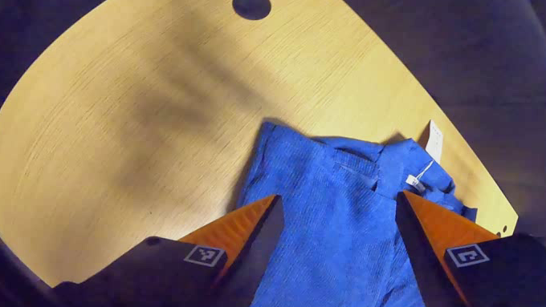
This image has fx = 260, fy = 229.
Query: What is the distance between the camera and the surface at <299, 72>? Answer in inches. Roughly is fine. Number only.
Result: 14
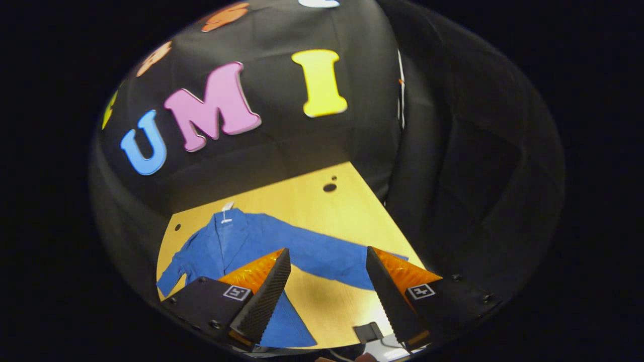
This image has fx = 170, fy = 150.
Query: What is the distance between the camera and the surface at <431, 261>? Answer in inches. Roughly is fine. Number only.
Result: 29
